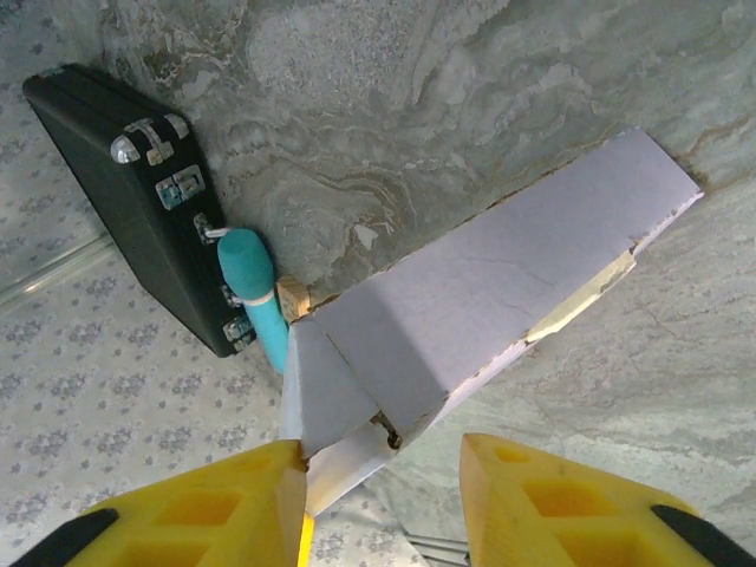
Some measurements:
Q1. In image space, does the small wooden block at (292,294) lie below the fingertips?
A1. No.

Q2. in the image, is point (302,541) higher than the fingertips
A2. No.

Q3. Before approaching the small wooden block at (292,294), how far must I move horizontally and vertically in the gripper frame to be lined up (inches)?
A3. To line the gripper up with the small wooden block at (292,294) in its own frame, it should move 3.1 in to the left and 4.5 in down.

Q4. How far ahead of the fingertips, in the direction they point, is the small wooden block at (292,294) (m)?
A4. Approximately 0.304 m.

